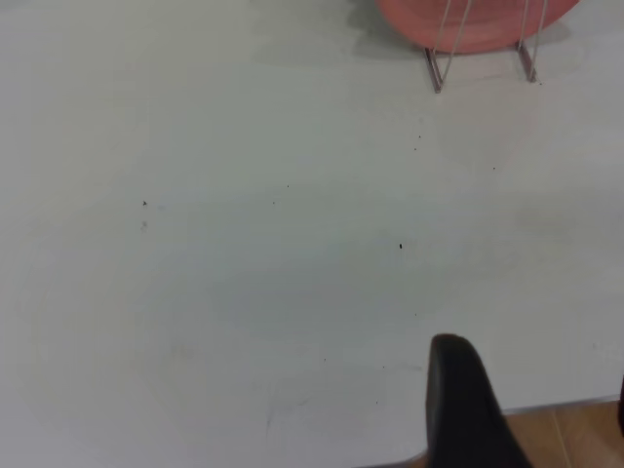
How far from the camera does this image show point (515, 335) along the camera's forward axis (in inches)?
17.09

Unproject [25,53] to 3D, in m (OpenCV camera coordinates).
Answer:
(-0.287, -0.185, 0.591)

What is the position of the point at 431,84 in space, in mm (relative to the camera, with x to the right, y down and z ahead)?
(103, -144, 549)

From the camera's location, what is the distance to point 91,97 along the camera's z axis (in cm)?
56.0

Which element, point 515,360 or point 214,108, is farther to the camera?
point 214,108

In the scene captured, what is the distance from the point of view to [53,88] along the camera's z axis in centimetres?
56.8

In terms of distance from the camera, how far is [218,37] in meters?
0.589

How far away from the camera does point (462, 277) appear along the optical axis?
45.8cm

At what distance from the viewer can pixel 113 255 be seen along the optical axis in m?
0.482

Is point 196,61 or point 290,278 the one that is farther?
point 196,61

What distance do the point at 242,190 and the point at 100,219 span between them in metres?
0.119

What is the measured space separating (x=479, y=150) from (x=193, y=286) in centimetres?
26.4

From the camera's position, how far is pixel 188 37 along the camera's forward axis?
1.937 feet

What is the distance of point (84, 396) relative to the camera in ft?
1.408

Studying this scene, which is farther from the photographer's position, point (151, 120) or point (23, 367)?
point (151, 120)

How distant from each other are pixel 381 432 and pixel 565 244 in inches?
8.08

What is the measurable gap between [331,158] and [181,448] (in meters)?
0.260

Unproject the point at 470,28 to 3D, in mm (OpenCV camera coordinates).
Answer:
(140, -196, 554)

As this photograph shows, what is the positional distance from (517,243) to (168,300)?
275 millimetres

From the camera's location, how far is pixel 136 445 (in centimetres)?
41.1

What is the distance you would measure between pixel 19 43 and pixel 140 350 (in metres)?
0.358
